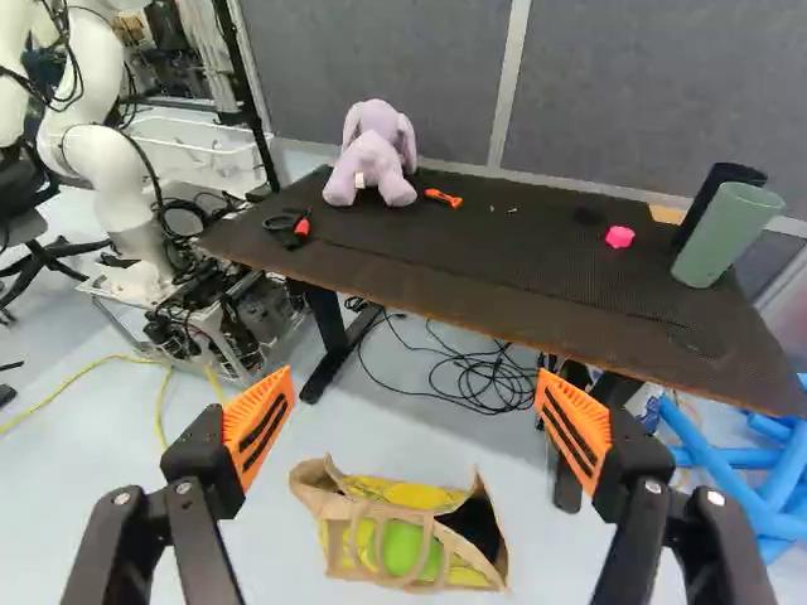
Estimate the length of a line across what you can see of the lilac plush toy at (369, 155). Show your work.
True size ≈ 20.8 cm
Opposite edges: (369, 100), (369, 187)
Size in pixels = 187 - 100 = 87 px
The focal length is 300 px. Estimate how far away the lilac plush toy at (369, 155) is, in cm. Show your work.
Depth = focal length * true size / size in pixels = 300 * 20.8 / 87 = 71.7 cm
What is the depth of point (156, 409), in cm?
108.5
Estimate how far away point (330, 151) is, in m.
1.112
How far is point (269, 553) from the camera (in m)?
0.790
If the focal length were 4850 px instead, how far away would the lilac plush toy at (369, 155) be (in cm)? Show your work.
Depth = focal length * true size / size in pixels = 4850 * 20.8 / 87 = 1159.5 cm
